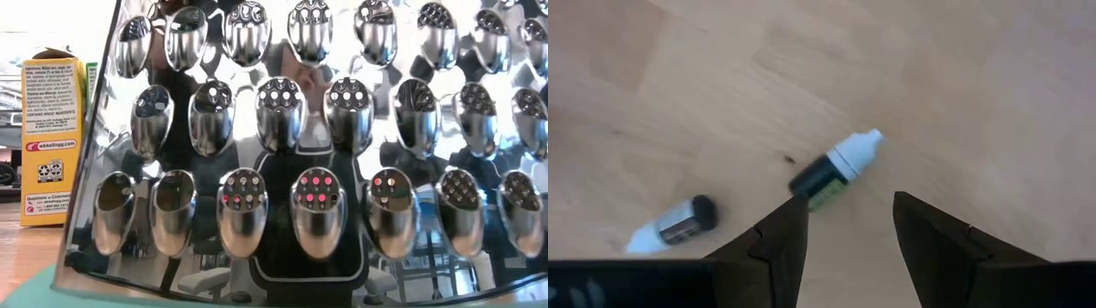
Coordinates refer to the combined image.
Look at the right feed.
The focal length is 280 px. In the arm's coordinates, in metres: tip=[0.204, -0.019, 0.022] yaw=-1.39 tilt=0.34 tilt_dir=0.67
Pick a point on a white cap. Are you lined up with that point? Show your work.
White cap: pixel (855, 152)
Spot straight below the gripper: (854, 189)
Error right in the image ≈ 0.000 m
Error up in the image ≈ 0.018 m
Image right, in the arm's axes = (cos(yaw), sin(yaw)) = (cos(-1.39), sin(-1.39)) = (0.180, -0.984)
Image up, in the arm's axes = (-sin(yaw), cos(yaw)) = (0.984, 0.180)
Move = error right * image right + error up * image up = 0.000 * (0.180, -0.984) + 0.018 * (0.984, 0.180) = (0.018, 0.003) m
Target = tip + move = (0.204, -0.019) + (0.018, 0.003) = (0.222, -0.016) m
Length of the move = sqrt(0.018^2 + 0.003^2) = 0.018 m
Lined up (within 0.02 m)? 0.018 < 0.02, so yes
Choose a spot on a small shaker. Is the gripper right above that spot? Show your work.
Small shaker: pixel (677, 225)
Spot straight below the gripper: (854, 189)
Error right in the image ≈ -0.087 m
Error up in the image ≈ -0.018 m
Image right, in the arm's axes = (cos(yaw), sin(yaw)) = (cos(-1.39), sin(-1.39)) = (0.180, -0.984)
Image up, in the arm's axes = (-sin(yaw), cos(yaw)) = (0.984, 0.180)
Move = error right * image right + error up * image up = -0.087 * (0.180, -0.984) + (-0.018) * (0.984, 0.180) = (-0.033, 0.082) m
Target = tip + move = (0.204, -0.019) + (-0.033, 0.082) = (0.171, 0.063) m
Length of the move = sqrt((-0.033)^2 + 0.082^2) = 0.088 m
Lined up (within 0.02 m)? 0.088 >= 0.02, so no
